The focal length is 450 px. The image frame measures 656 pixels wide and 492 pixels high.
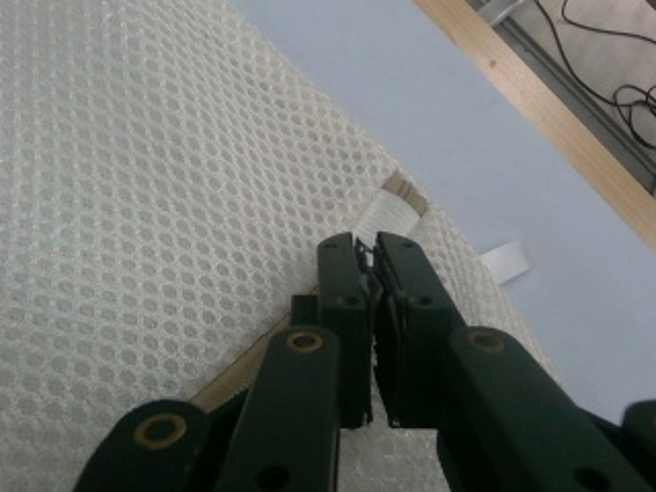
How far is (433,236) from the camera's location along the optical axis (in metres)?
0.127

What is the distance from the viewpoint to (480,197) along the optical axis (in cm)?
14.9

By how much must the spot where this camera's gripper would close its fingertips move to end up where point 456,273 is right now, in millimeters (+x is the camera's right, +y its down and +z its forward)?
(27, 1, 11)

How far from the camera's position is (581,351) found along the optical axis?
0.145 metres

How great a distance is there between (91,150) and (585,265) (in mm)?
159

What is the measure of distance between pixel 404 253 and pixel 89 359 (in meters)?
0.066

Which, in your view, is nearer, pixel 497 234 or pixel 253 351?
pixel 253 351

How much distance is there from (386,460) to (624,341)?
0.379ft

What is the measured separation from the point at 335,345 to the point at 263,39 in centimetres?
9.8

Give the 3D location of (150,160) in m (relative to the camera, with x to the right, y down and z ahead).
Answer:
(-0.041, -0.020, 0.104)

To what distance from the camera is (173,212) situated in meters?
0.103

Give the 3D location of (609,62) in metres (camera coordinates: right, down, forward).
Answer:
(0.855, -0.557, 1.341)

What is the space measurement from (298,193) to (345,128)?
27 mm

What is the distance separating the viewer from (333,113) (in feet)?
0.427

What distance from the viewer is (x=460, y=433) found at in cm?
6.6

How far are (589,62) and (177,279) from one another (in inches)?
61.80

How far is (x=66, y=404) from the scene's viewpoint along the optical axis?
0.083 m

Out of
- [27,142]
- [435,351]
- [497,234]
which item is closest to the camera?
[435,351]

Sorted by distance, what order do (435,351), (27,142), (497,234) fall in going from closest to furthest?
(435,351) < (27,142) < (497,234)

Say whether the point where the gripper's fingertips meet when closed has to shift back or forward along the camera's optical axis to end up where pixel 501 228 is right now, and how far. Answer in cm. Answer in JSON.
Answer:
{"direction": "forward", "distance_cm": 3.5}

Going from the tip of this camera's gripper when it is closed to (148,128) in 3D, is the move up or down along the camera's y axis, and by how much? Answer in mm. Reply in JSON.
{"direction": "up", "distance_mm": 35}

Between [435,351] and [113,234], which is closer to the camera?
[435,351]

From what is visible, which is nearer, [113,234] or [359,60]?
[113,234]

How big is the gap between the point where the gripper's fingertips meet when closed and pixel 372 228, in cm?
1.3

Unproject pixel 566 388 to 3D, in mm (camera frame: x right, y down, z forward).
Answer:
(74, 44, 138)

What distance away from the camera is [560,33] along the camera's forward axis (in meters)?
1.318

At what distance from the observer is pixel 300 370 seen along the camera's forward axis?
0.209 ft
